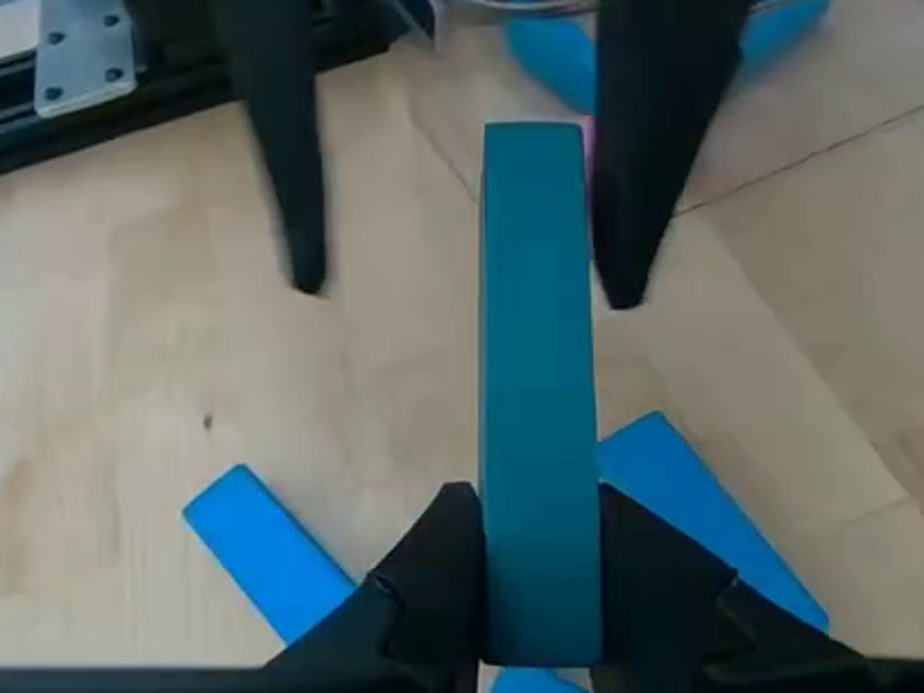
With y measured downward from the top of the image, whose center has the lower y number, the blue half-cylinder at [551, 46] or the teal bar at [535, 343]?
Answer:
the blue half-cylinder
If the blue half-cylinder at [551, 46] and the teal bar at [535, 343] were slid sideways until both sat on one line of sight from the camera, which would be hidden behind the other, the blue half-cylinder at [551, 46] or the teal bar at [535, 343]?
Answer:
the blue half-cylinder
